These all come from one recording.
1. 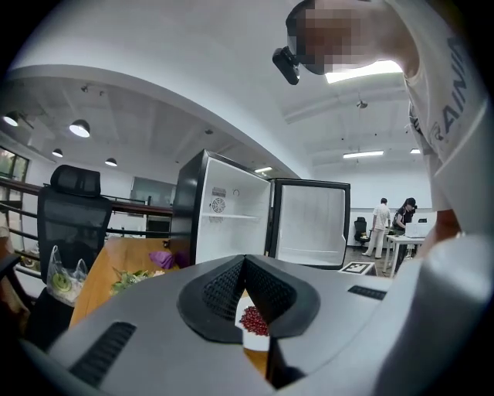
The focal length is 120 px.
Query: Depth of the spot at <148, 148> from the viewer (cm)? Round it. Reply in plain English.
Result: Seen from the camera, the spot at <148, 148> lies at a depth of 320 centimetres.
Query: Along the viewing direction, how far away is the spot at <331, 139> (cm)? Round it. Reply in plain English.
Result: From the lens, the spot at <331, 139> is about 294 centimetres away.
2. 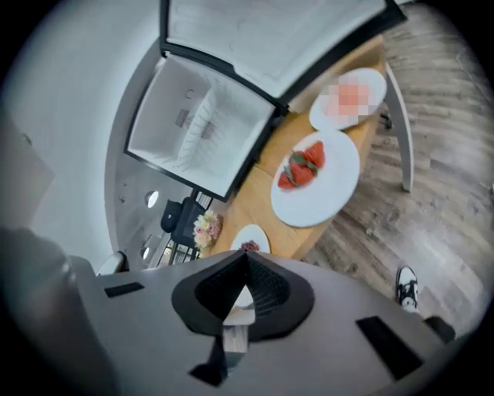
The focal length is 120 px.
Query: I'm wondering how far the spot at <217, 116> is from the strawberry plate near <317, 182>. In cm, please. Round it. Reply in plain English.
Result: Measured point to point, the strawberry plate near <317, 182> and the spot at <217, 116> are 56 centimetres apart.
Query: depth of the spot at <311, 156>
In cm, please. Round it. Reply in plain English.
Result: From where the picture was taken, the spot at <311, 156> is about 14 centimetres away.
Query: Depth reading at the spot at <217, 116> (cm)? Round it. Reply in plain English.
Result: The distance from the camera to the spot at <217, 116> is 50 centimetres.
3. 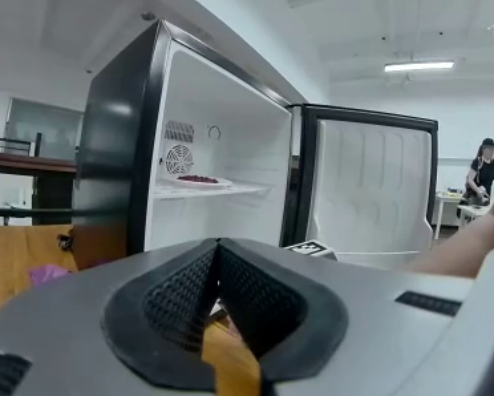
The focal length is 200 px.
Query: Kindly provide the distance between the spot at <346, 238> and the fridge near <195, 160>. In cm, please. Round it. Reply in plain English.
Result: The vector from the spot at <346, 238> to the fridge near <195, 160> has a length of 44 centimetres.
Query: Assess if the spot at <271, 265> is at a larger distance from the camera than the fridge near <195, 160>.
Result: No.
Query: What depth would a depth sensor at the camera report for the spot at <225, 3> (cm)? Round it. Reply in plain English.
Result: The spot at <225, 3> has a depth from the camera of 112 centimetres.
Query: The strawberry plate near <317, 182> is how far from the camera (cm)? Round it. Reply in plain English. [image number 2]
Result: The z-distance from the camera to the strawberry plate near <317, 182> is 14 centimetres.
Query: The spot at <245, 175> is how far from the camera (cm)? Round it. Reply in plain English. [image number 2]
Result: In camera coordinates, the spot at <245, 175> has a depth of 48 centimetres.
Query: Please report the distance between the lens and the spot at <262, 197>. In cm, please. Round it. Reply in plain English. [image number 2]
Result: The camera is separated from the spot at <262, 197> by 28 centimetres.
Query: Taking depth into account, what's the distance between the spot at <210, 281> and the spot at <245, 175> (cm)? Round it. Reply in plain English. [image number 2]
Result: In the real scene, the spot at <210, 281> and the spot at <245, 175> are separated by 44 centimetres, point to point.
